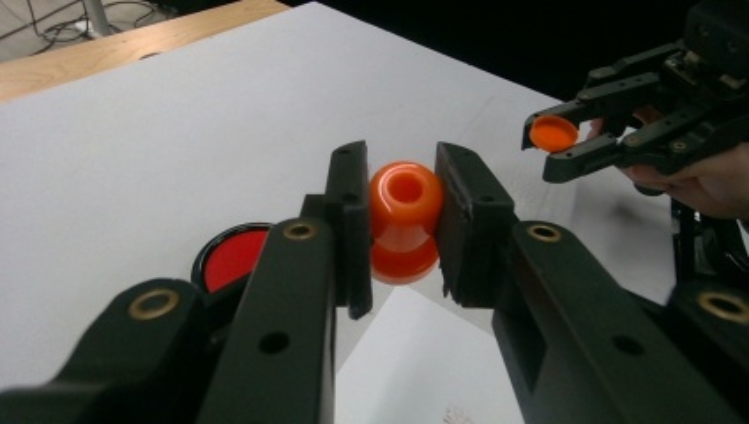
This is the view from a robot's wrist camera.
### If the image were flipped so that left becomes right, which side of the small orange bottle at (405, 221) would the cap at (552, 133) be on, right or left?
Left.

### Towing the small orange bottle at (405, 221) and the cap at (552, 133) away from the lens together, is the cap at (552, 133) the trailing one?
No.

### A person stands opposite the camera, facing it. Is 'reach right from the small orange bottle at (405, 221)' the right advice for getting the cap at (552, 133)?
No.

